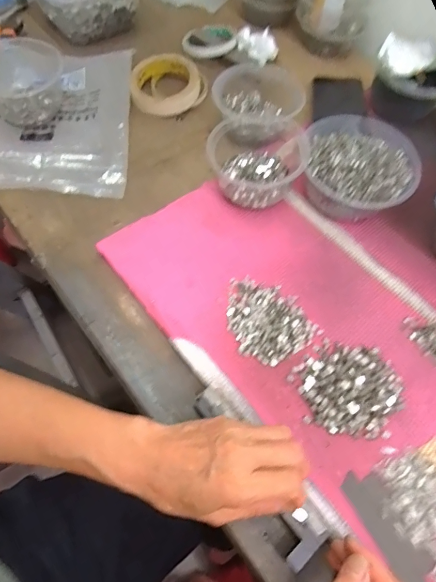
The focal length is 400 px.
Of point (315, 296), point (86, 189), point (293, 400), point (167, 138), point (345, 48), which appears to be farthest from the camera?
point (345, 48)

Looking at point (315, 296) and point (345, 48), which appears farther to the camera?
point (345, 48)

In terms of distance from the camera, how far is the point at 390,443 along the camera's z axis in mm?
365

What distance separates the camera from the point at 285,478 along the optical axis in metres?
0.288

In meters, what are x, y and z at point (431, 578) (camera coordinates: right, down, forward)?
(0.169, 0.227, 0.319)

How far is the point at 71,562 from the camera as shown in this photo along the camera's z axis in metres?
0.473

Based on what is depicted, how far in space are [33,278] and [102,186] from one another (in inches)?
28.69

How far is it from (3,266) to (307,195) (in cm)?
70.1

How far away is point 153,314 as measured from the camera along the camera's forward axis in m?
0.419

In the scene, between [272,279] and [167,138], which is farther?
[167,138]

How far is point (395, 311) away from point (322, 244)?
10.8cm

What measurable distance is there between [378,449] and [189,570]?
2.399ft

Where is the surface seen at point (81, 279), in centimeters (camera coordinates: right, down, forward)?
(-15.0, -1.2, 44.5)

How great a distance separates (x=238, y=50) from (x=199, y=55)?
63 millimetres

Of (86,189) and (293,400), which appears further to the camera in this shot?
(86,189)

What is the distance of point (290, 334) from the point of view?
1.333ft

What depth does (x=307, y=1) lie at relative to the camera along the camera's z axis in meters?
0.624

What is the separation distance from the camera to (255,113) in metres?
0.515

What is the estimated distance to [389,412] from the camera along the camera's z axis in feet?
1.235

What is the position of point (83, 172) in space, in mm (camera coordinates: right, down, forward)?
(-170, -150, 508)

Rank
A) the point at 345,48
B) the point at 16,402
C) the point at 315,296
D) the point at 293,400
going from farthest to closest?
the point at 345,48, the point at 315,296, the point at 293,400, the point at 16,402

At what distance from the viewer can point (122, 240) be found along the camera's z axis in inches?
17.77

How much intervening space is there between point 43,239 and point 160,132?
217 millimetres
